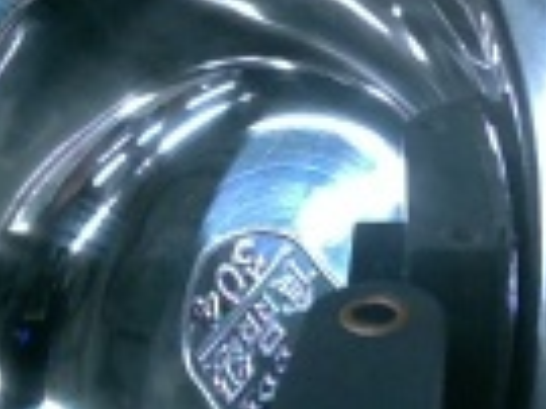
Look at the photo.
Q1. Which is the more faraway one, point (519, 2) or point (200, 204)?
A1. point (200, 204)

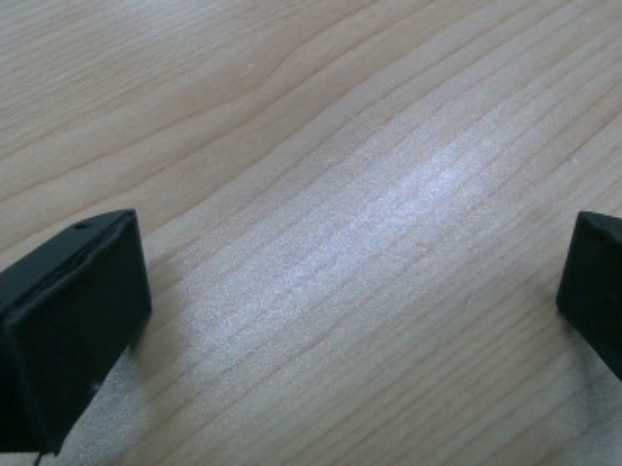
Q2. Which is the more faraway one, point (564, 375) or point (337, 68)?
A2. point (337, 68)

